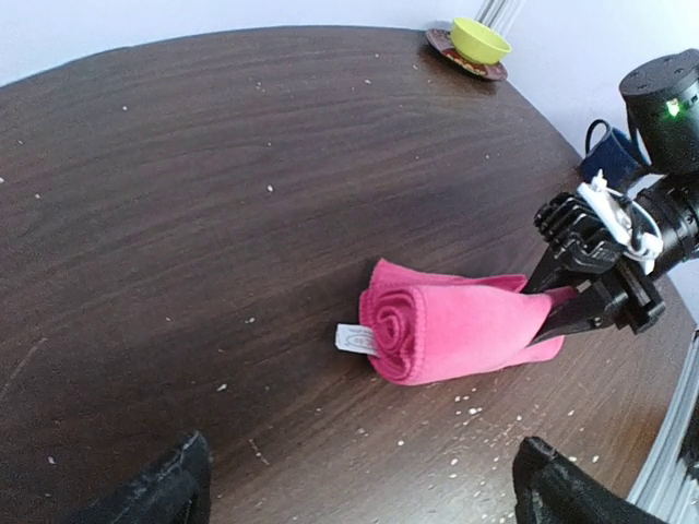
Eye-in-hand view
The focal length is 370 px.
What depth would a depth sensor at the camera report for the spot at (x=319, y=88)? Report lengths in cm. 37.4 centimetres
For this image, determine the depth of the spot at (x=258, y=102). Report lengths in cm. 33.4 centimetres
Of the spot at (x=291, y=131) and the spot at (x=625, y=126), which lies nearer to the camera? The spot at (x=291, y=131)
